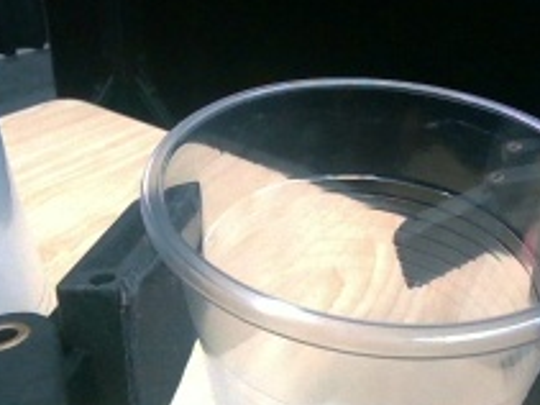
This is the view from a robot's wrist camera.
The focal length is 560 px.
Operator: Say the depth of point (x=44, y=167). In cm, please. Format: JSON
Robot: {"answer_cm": 45.0}
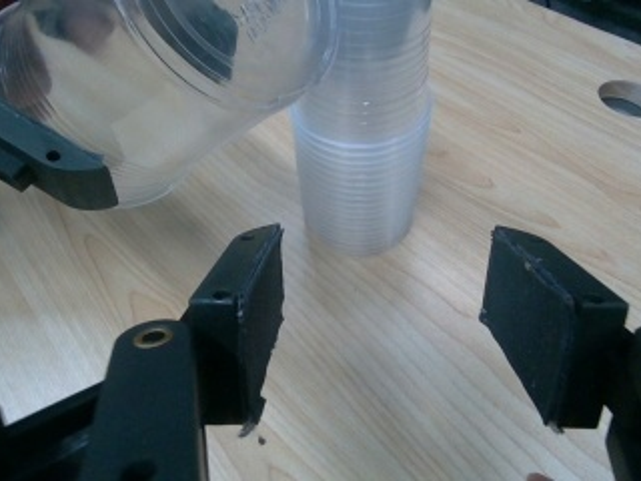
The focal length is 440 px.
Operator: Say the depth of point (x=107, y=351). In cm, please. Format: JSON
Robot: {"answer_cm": 24.0}
